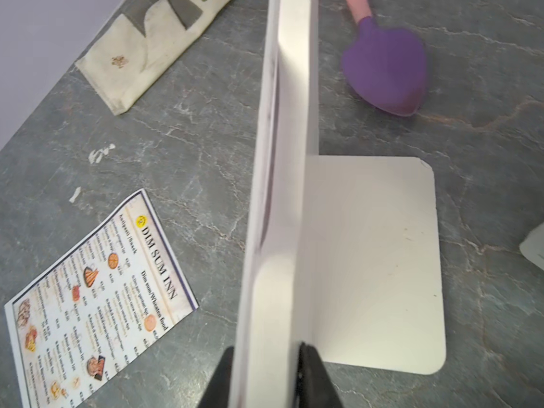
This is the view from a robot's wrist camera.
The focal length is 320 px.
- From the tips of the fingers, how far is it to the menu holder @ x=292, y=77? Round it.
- About 8 cm.
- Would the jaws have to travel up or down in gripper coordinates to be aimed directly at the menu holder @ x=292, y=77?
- Up.
